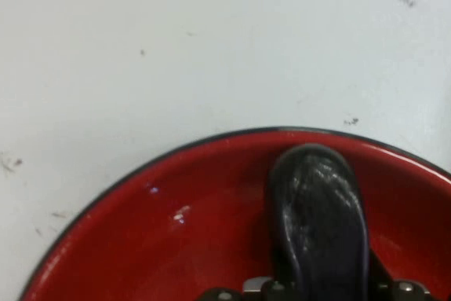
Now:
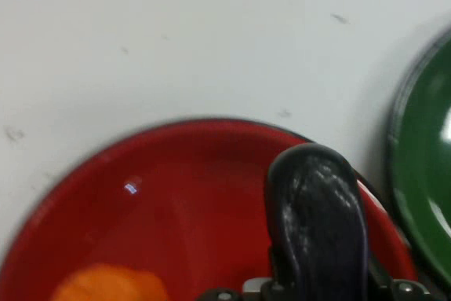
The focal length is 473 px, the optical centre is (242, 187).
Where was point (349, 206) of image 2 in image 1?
moved
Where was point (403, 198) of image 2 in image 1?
out of view
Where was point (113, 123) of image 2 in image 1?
[134, 143]
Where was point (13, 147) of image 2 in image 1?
[10, 178]
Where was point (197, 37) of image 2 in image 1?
[232, 34]
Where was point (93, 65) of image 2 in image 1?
[106, 74]
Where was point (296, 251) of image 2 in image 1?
moved
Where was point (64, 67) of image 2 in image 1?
[71, 79]
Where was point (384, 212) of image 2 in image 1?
out of view
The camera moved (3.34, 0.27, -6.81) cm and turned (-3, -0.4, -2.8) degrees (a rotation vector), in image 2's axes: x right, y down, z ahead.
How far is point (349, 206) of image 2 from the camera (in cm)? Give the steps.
Same point in image 1: it moved, so can't triangulate
Depth ≈ 16.4 cm
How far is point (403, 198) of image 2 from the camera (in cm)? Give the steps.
Same point in image 1: out of view, so can't triangulate
Depth ≈ 27.7 cm
